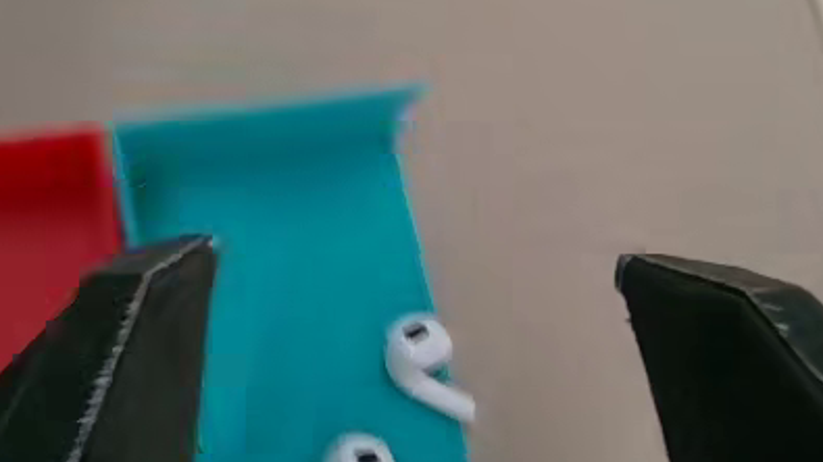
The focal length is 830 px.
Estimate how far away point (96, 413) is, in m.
0.063
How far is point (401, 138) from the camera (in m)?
0.226
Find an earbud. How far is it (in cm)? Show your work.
Position in the image: (417, 350)
Edge pixels: (404, 316), (441, 413)
Apparent size = √((441 − 404)² + (413 − 316)²) = 104 px
Actual size ≈ 2.5 cm
Depth = focal length × actual size ÷ apparent size = 830 × 2.5 ÷ 104 = 20.0 cm
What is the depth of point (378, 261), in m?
0.206
